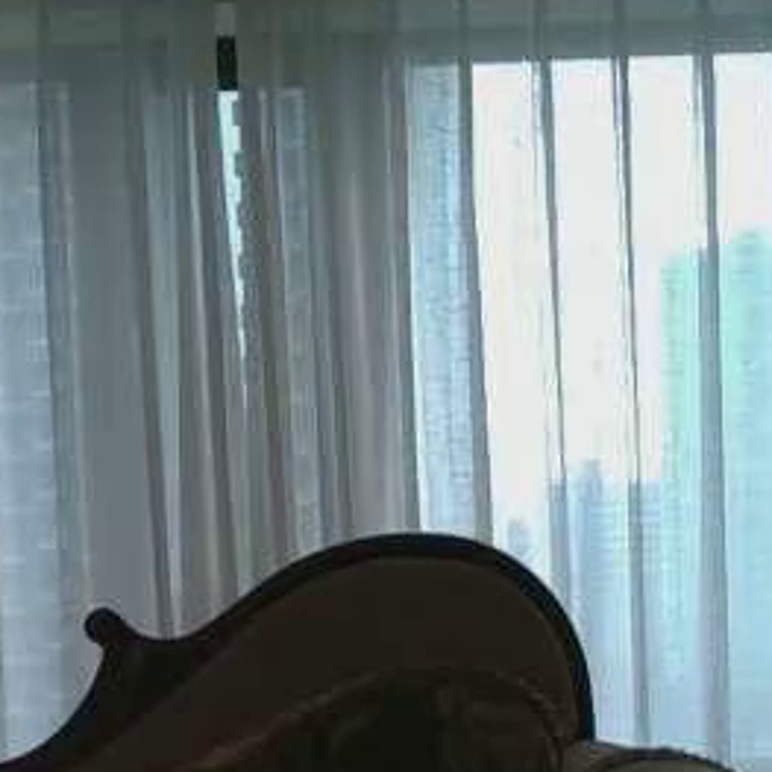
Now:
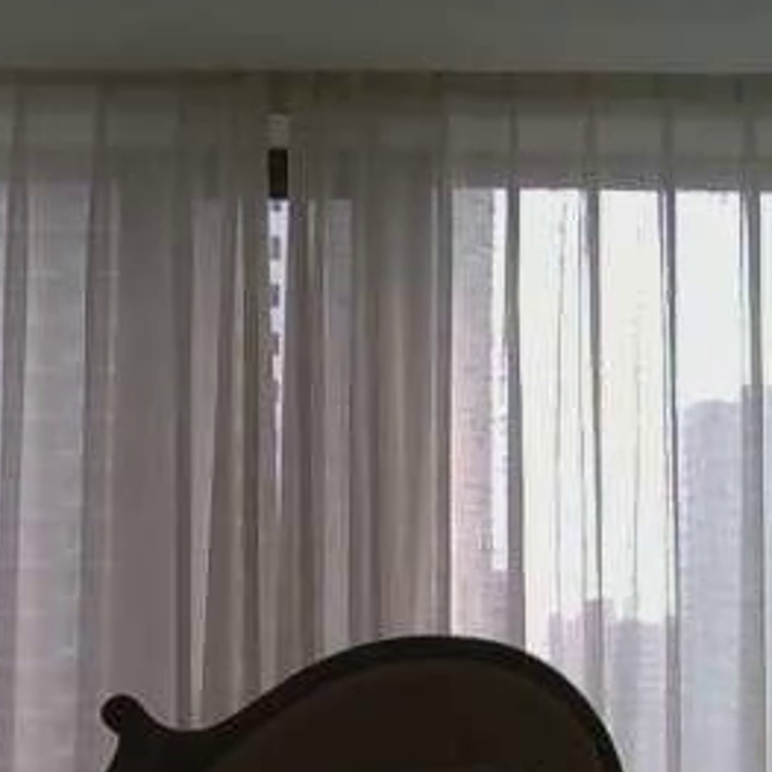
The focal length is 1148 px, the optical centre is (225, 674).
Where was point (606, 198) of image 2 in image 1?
[559, 70]
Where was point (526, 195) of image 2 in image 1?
[479, 71]
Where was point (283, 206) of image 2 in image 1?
[233, 97]
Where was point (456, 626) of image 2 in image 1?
[425, 517]
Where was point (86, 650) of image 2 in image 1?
[67, 545]
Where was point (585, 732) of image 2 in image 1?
[547, 620]
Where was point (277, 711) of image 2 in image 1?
[253, 617]
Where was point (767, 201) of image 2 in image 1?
[721, 63]
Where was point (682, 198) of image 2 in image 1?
[635, 65]
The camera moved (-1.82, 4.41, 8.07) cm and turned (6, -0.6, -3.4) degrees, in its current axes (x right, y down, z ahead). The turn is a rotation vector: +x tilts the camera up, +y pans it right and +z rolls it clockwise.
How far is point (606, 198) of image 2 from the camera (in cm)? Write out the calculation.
In image 1: (559, 70)
Lens distortion: too large to triangulate
Estimated depth ≈ 249.2 cm
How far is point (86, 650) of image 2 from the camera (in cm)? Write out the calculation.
In image 1: (67, 545)
Lens distortion: small
Without the rotation = (67, 545) rotated by (-6, 0.6, 3.4) degrees = (85, 657)
Disparity in y = 657 − 650 = 7 px, too small to triangulate
Estimated depth ≈ 240.6 cm
